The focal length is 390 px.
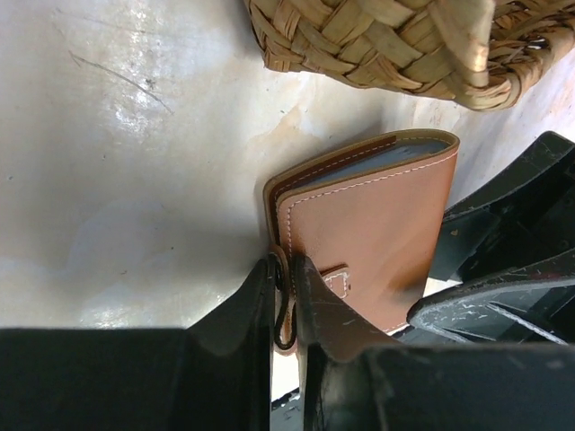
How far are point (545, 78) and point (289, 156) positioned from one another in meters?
0.234

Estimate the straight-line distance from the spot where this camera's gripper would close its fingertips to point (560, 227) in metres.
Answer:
0.156

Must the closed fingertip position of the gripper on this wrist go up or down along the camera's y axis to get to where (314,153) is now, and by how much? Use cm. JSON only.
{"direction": "up", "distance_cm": 4.2}

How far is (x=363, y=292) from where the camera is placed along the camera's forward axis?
169 mm

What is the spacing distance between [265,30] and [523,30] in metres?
0.058

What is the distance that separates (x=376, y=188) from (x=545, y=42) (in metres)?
0.066

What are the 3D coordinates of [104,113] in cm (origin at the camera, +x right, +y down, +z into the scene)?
(-4.0, -2.3, 8.5)

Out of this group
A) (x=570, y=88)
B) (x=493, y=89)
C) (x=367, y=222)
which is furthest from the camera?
(x=570, y=88)

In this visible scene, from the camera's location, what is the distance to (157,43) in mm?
85

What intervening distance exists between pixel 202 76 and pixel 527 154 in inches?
7.63

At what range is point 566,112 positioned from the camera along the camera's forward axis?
1.130ft

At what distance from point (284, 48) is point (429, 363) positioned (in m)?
0.076

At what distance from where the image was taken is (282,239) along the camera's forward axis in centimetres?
13.3

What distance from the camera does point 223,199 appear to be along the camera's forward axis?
4.75 inches

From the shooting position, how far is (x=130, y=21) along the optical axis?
0.080 m

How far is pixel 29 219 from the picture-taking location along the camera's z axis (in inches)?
3.34

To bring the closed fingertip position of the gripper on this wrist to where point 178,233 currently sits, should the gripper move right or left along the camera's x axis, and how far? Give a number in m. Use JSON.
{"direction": "left", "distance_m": 0.031}

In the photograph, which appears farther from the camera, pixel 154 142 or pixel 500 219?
pixel 500 219

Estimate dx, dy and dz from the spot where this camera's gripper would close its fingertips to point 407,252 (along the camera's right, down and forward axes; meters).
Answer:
(0.052, -0.004, 0.016)

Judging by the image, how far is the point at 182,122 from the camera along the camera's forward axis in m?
0.099

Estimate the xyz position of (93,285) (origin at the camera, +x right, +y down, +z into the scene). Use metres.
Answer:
(-0.053, 0.019, 0.104)

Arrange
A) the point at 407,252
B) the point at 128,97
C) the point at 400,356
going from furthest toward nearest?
the point at 407,252, the point at 128,97, the point at 400,356

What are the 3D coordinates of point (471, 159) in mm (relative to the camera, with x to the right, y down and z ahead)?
(115, -35, 244)

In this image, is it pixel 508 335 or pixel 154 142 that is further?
pixel 508 335

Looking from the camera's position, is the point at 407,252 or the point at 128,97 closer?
the point at 128,97

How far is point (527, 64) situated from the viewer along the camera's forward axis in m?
0.076

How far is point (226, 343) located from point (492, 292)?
5.73 inches
